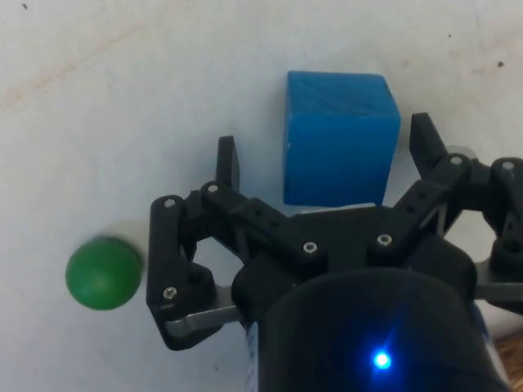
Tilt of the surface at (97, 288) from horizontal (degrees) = 20
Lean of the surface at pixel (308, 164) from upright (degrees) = 88
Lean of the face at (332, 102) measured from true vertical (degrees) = 0
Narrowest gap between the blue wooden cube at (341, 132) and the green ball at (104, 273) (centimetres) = 11.6
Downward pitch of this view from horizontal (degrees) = 56
